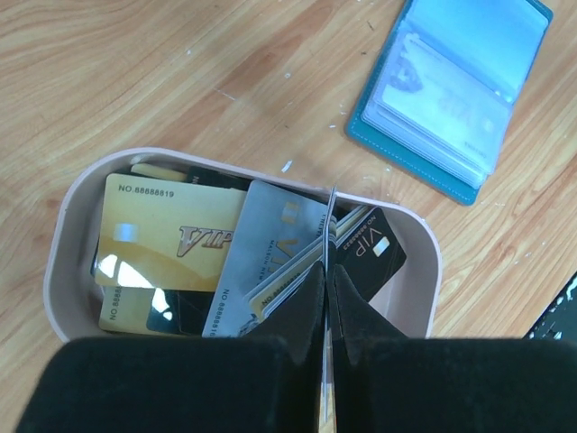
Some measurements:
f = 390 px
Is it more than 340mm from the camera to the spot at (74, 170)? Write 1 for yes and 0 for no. 0
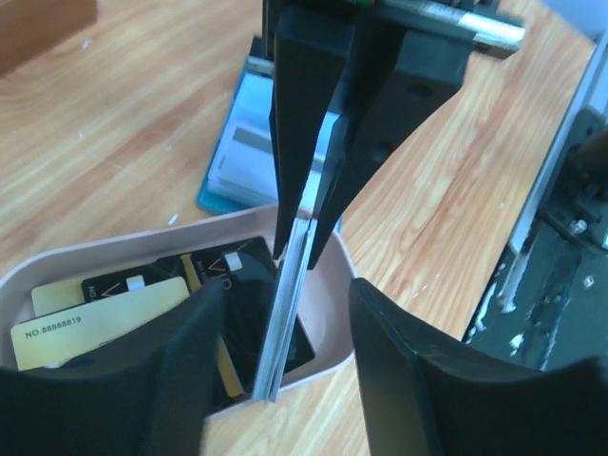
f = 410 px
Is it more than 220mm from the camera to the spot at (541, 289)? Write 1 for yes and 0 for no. 1
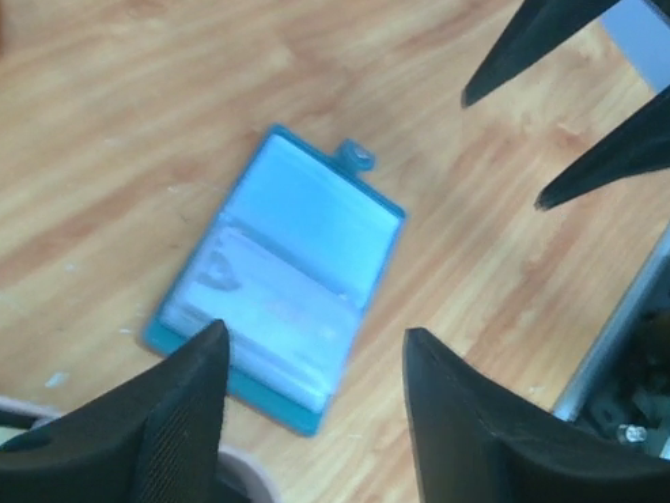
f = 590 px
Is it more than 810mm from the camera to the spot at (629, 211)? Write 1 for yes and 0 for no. 0
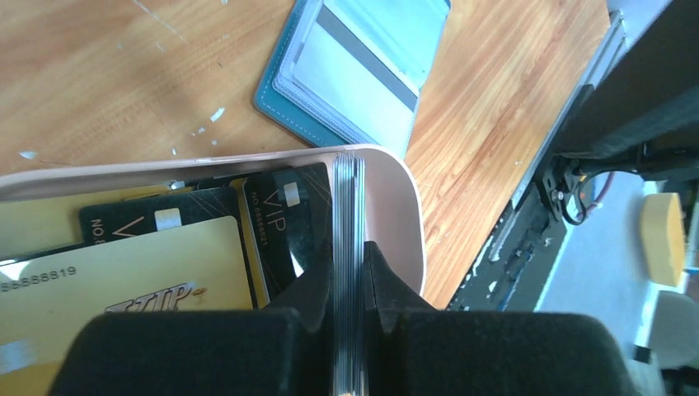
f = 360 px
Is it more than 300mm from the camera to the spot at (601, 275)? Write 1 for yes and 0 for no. 1
